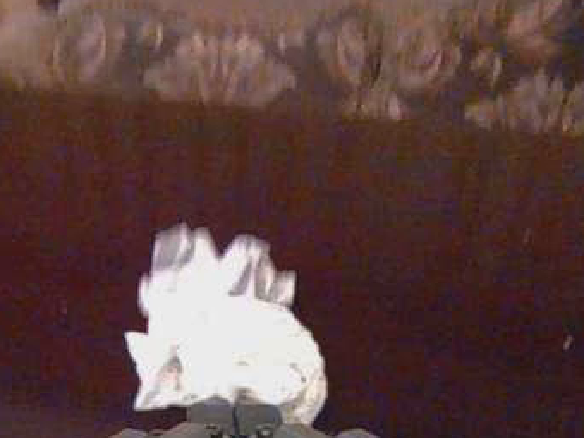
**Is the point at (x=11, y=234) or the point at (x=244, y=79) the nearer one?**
point at (x=11, y=234)

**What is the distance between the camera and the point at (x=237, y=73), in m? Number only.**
1.42

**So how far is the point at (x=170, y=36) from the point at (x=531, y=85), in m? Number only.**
0.71

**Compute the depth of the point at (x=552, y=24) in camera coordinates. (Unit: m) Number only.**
1.30

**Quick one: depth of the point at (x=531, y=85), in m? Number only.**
1.31

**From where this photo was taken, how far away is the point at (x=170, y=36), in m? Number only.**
1.43

